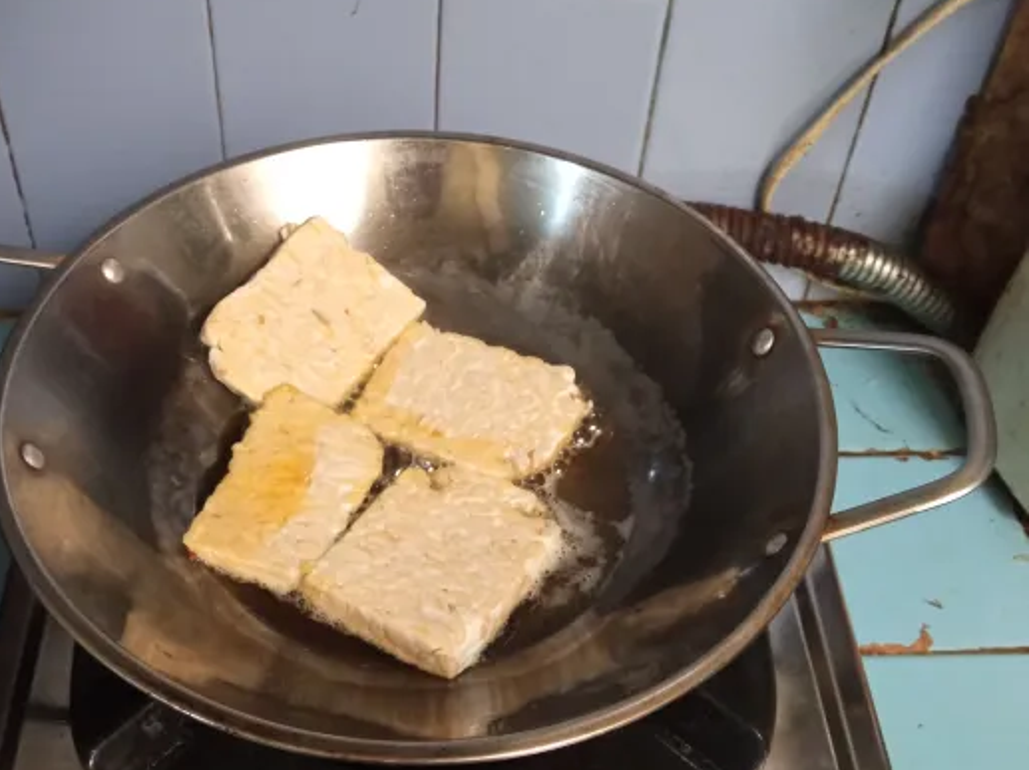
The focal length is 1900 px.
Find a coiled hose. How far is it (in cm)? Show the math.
Position in the image: (838, 261)
Opposite edges: (695, 203), (958, 311)
Apparent size = sqrt((958 - 695)^2 + (311 - 203)^2) = 284 px
Physical size ≈ 12.9 cm
Depth = focal length * physical size / apparent size = 1900 * 12.9 / 284 = 86.3 cm
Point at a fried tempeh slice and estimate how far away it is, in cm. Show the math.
Position in the image: (436, 566)
Opposite edges: (319, 615), (550, 518)
Apparent size = sqrt((550 - 319)^2 + (615 - 518)^2) = 251 px
Physical size ≈ 9.2 cm
Depth = focal length * physical size / apparent size = 1900 * 9.2 / 251 = 69.6 cm
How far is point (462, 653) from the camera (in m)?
0.673
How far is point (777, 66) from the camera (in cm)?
81.6
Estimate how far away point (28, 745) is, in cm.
69.3
